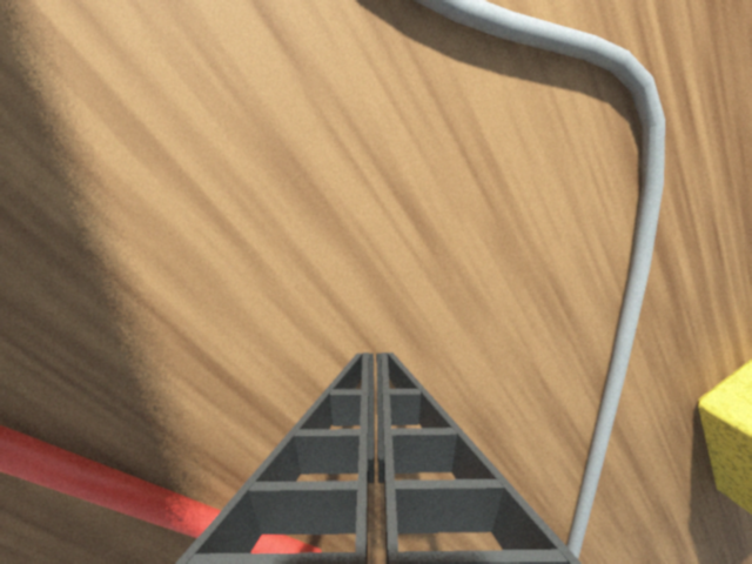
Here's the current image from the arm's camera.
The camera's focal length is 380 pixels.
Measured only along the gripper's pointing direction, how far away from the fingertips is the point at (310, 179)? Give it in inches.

Approx. 0.4 inches.

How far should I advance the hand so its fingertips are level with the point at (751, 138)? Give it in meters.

Approx. 0.050 meters.

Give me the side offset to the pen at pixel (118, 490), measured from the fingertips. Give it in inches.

It's 2.4 inches left.

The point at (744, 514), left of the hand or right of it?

Pretty sure it's right.

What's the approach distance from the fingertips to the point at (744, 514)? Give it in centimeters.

3.6 centimeters from the fingertips.

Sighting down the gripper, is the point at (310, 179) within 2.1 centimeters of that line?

no

